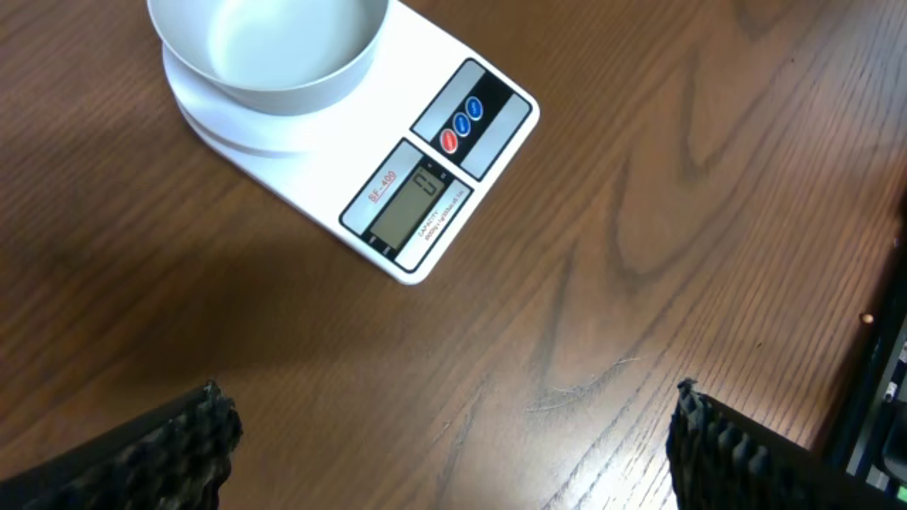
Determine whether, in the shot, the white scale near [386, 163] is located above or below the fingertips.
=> above
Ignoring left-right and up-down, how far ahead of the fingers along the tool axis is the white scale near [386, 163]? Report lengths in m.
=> 0.206 m
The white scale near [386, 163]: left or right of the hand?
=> left
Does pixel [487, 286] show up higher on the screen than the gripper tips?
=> yes
